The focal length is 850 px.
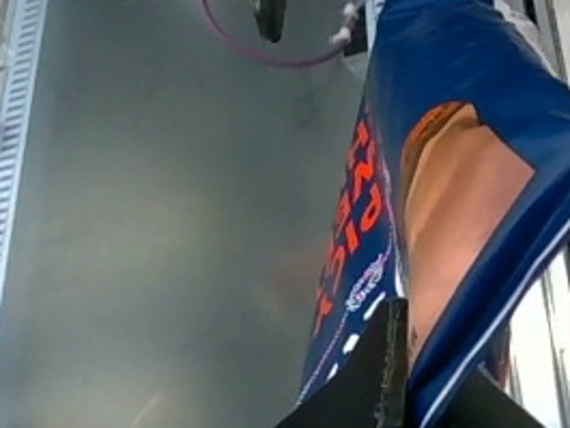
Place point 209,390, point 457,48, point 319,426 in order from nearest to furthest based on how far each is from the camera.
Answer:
1. point 319,426
2. point 457,48
3. point 209,390

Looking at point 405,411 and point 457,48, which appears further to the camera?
point 457,48

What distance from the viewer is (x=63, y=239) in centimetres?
74.6

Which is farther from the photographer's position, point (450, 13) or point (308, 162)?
point (308, 162)

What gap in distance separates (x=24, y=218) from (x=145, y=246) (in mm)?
138

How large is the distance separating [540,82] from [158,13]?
2.396ft

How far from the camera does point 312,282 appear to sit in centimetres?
61.7

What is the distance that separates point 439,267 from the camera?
0.104m

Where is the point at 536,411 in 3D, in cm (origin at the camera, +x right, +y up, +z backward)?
(15.5, -12.3, -50.5)

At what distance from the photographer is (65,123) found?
2.647ft

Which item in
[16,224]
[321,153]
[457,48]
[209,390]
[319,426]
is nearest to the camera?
[319,426]

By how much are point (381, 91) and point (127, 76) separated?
673 millimetres

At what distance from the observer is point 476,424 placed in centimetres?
8.8

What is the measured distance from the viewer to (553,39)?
0.606 meters

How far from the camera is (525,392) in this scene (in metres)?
0.513

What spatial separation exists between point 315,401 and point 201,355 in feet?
1.799

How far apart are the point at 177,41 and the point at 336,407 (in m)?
0.720

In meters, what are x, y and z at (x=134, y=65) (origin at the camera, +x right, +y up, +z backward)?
(-0.134, 0.136, -0.798)

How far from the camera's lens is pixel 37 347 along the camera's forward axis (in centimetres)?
71.0

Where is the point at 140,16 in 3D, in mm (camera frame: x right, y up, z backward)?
(-133, 187, -823)

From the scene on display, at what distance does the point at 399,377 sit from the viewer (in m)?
0.103

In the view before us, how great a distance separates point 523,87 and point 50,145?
72.9cm

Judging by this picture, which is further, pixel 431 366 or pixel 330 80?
pixel 330 80
